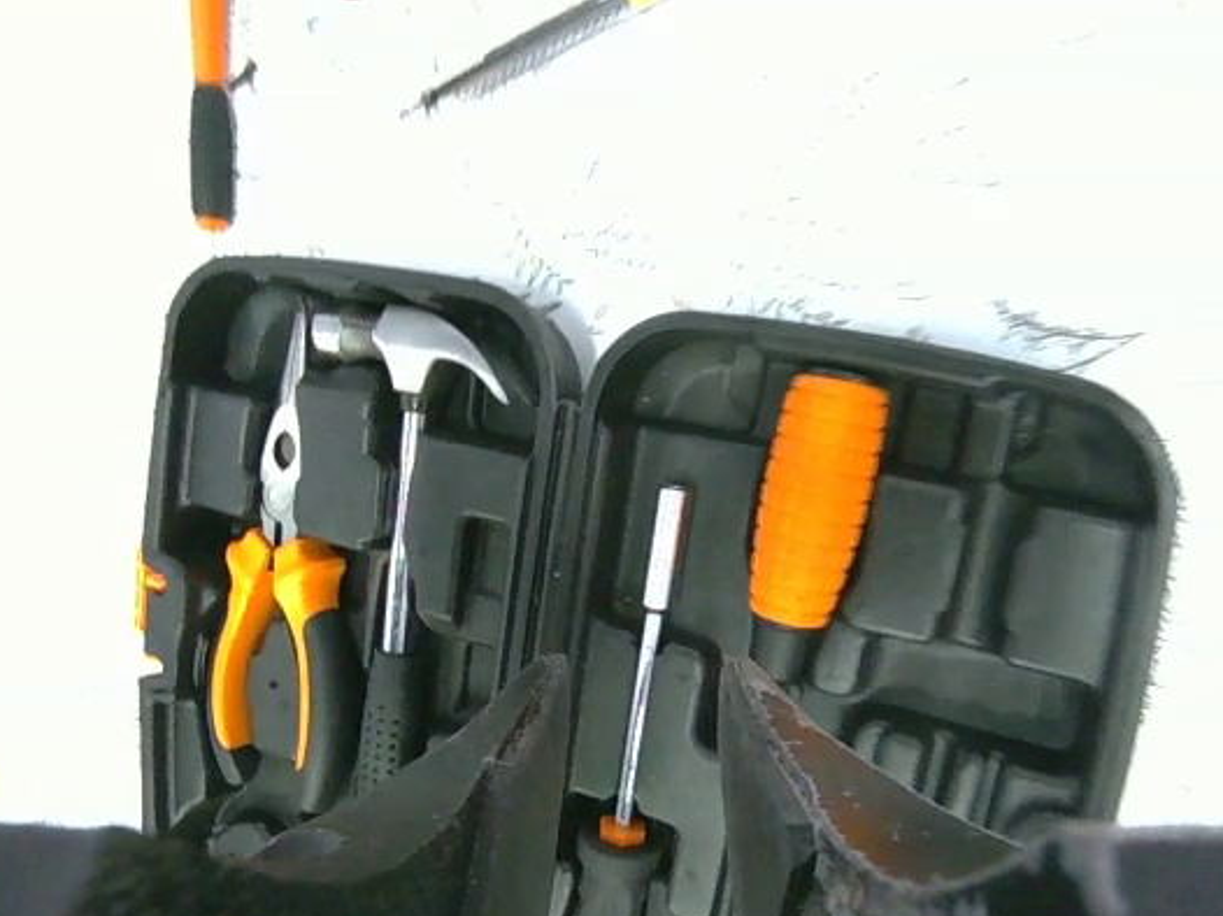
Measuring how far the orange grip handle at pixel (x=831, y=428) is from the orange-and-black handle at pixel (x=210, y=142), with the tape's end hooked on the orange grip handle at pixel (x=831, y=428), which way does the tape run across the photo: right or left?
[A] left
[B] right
A
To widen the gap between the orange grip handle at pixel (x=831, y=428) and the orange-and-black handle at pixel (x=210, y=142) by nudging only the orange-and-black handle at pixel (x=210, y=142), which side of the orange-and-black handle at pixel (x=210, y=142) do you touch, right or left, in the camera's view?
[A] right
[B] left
A
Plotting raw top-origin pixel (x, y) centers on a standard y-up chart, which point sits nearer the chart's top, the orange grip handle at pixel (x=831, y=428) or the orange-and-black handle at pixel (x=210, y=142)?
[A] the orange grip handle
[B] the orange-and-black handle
A
